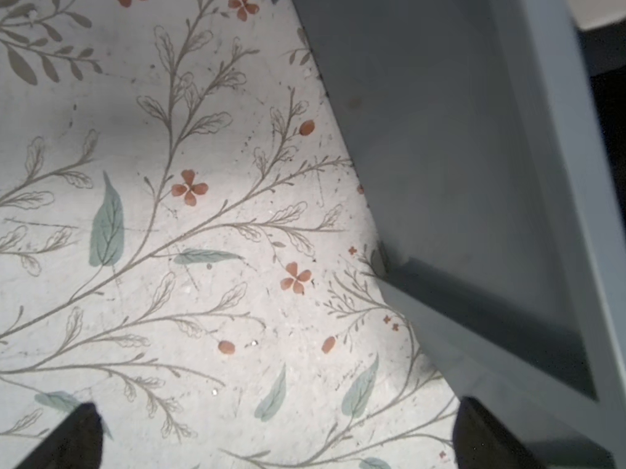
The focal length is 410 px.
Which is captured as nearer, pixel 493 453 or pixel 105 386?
pixel 493 453

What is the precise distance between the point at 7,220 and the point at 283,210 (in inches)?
4.34

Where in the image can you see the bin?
[479,138]

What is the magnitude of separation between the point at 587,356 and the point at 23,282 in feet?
0.598

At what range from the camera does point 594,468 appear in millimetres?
128

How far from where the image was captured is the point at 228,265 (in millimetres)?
183

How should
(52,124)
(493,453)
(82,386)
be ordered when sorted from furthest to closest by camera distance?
(82,386) > (52,124) > (493,453)

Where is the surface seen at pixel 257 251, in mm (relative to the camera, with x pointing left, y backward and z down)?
(26, -186, 6)

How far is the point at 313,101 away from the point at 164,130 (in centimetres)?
6.7

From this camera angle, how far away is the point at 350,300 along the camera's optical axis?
0.208 meters

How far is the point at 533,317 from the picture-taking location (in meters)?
0.120

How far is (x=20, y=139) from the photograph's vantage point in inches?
5.66

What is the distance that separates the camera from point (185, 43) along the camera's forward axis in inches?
6.26

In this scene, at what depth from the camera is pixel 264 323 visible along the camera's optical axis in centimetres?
19.4

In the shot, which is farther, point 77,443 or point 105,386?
point 105,386

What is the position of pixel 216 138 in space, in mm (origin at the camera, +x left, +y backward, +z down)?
(42, -171, -39)

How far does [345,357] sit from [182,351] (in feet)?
0.259

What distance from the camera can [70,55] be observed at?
0.144m
